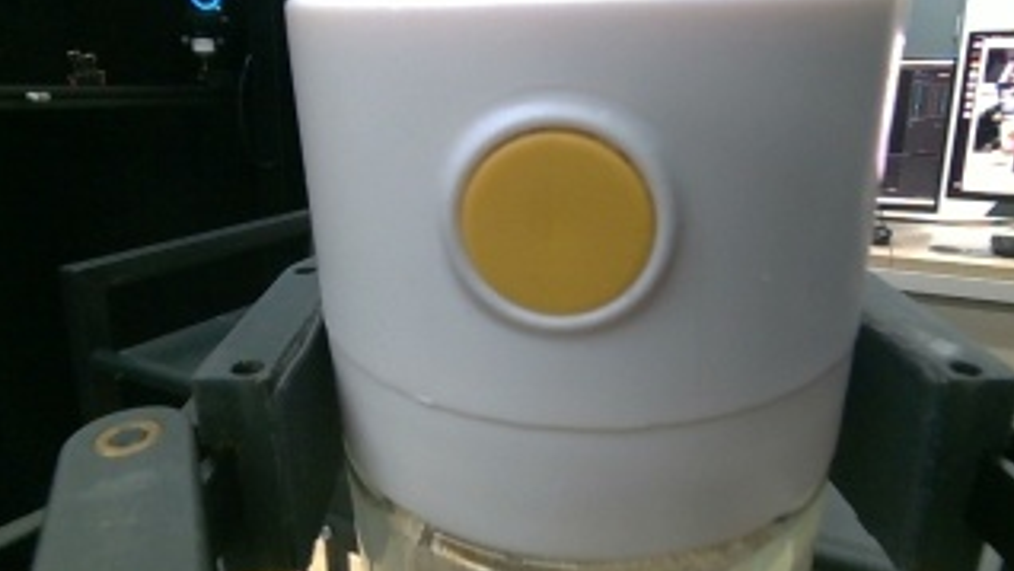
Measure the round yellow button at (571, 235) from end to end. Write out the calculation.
Actual size ≈ 1.5 cm
Opposite edges: (490, 153), (625, 289)
Size in pixels = √((625 - 490)² + (289 - 153)²) = 192 px
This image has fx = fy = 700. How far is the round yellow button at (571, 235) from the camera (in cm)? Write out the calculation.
Depth = focal length · actual size / size in pixels = 700 · 1.5 / 192 = 5.5 cm
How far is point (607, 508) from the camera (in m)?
0.064
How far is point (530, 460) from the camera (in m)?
0.063
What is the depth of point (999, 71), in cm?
141.8
